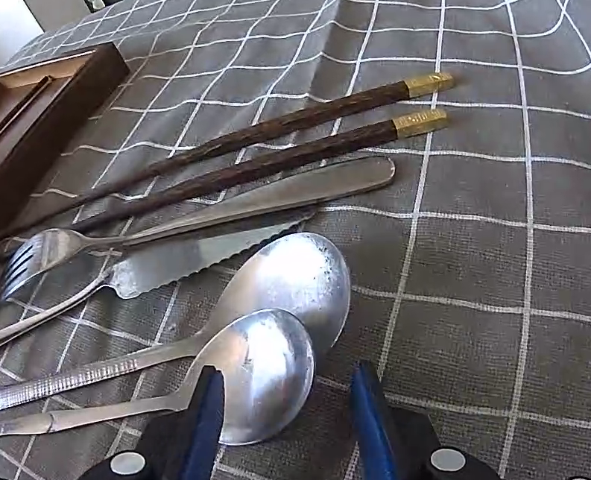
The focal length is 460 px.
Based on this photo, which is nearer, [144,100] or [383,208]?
[383,208]

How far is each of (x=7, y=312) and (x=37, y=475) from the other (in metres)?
0.09

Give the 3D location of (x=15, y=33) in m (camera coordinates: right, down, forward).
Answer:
(-0.511, -0.386, 0.663)

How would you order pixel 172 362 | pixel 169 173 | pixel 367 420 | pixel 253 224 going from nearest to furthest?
pixel 367 420
pixel 172 362
pixel 253 224
pixel 169 173

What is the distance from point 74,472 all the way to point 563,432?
0.507 ft

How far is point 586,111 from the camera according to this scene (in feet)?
0.53

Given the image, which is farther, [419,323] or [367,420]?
[419,323]

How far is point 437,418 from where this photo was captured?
114 millimetres

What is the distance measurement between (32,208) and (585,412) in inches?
10.50

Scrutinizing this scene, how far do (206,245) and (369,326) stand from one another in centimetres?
7.1

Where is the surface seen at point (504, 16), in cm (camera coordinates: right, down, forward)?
(11.8, -12.7, 21.6)

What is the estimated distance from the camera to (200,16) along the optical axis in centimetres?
31.2

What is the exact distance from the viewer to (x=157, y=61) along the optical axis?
28.5 cm

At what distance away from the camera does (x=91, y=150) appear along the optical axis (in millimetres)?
240

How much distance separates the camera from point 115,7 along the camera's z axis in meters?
0.40

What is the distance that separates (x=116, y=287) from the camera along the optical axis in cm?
16.8

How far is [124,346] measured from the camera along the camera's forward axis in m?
0.16

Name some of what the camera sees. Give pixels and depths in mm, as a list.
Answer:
- serrated knife [205, 261]: 166 mm
- fork [42, 258]: 174 mm
